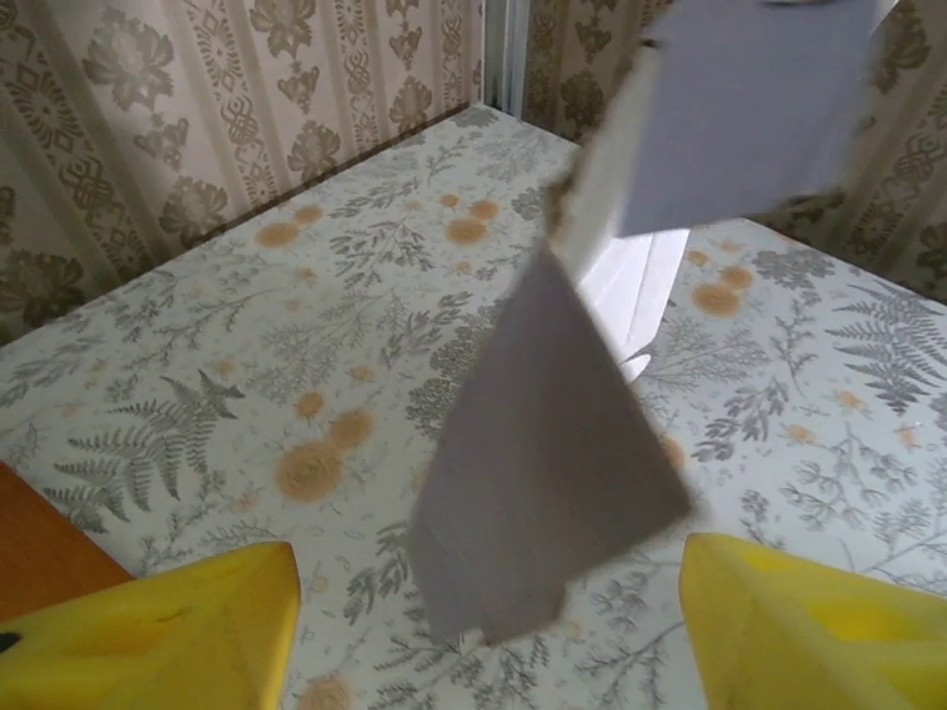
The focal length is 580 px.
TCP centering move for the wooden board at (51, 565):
Left: 24.6 centimetres and down: 17.7 centimetres
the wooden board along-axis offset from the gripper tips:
17.0 centimetres
